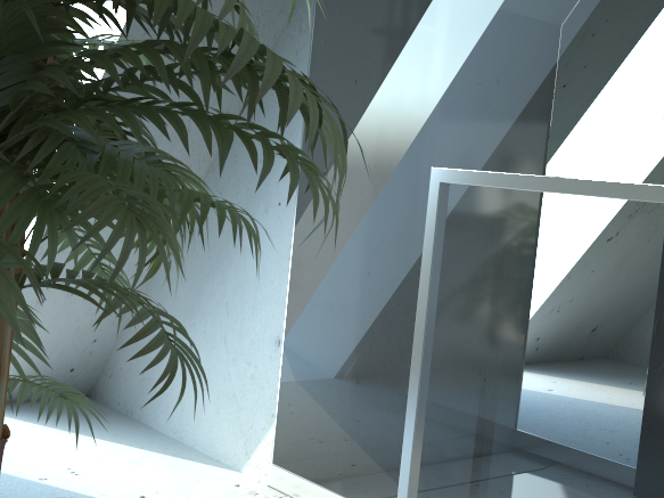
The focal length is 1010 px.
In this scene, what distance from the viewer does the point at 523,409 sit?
2034 millimetres

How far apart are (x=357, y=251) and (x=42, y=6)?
58.0 inches

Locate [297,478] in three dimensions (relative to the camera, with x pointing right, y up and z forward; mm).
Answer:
(-87, -578, 2555)

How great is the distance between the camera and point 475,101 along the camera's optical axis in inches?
84.5

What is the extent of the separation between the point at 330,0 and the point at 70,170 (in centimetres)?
160

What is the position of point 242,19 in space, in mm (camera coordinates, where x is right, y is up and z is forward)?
(-95, 242, 1066)

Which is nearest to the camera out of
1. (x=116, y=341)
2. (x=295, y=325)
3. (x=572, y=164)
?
(x=572, y=164)

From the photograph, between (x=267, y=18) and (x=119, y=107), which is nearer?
(x=119, y=107)

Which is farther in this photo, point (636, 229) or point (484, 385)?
point (484, 385)

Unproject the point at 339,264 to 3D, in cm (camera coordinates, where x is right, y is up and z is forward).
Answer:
(2, -4, 246)

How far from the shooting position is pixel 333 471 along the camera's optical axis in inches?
96.9

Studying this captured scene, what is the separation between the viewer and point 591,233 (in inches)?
75.6

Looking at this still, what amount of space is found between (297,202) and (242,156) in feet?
0.92

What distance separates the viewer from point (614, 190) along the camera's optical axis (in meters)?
1.74

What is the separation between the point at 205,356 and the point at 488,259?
3.54 feet

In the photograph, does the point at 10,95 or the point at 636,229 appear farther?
the point at 636,229

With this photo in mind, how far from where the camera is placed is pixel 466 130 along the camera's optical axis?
2165 millimetres

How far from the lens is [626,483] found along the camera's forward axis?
6.08 ft

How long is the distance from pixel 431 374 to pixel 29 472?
109 centimetres

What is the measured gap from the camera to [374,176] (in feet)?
7.80

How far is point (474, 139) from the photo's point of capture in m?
2.15

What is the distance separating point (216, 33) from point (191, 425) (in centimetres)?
203

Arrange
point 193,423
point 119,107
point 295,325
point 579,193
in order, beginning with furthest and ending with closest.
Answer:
point 193,423 > point 295,325 > point 579,193 > point 119,107
